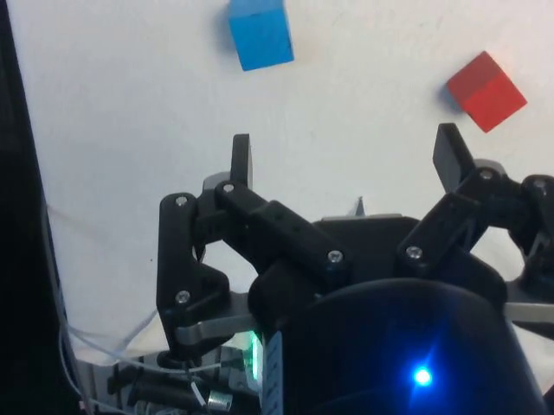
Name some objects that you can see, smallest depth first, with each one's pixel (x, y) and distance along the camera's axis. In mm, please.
blue cube: [260, 28]; 460 mm
red cube: [481, 88]; 508 mm

